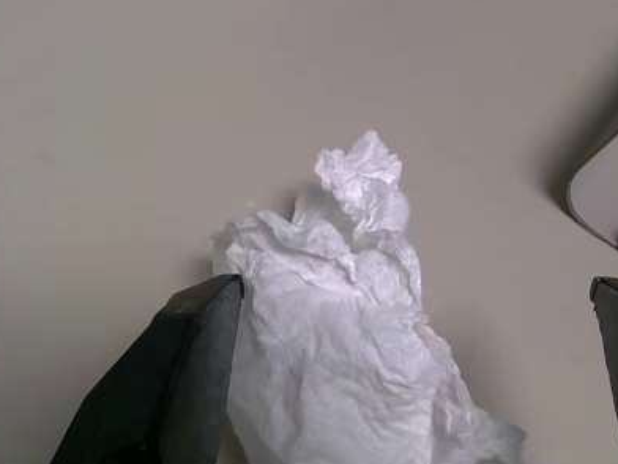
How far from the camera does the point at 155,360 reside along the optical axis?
87 mm

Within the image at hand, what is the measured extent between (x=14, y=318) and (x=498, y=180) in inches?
5.98

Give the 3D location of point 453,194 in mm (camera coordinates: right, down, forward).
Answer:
(48, -12, 201)

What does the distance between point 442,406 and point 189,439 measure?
53 millimetres

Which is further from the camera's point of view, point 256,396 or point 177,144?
point 177,144

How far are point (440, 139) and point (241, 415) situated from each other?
0.131 meters

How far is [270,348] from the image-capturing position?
117 mm

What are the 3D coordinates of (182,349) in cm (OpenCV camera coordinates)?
(-1.8, 1.7, 8.9)

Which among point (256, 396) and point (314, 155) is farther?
point (314, 155)

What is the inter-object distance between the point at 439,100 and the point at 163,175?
0.104 metres

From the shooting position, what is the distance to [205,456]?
9.3cm

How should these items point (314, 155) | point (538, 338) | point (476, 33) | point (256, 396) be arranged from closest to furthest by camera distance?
point (256, 396) < point (538, 338) < point (314, 155) < point (476, 33)

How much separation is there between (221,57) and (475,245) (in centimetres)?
10.8

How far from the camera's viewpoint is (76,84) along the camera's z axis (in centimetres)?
20.0

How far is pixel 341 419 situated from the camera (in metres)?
0.112

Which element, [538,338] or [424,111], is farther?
[424,111]

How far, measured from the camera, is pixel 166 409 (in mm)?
79

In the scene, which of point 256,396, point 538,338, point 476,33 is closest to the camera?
point 256,396

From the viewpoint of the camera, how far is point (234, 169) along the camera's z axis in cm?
19.2

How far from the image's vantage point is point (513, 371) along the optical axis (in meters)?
0.169

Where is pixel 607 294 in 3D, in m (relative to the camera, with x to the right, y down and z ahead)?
(0.055, 0.012, 0.109)

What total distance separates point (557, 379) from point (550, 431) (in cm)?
1.6

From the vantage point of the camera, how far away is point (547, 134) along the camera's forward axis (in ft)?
0.740
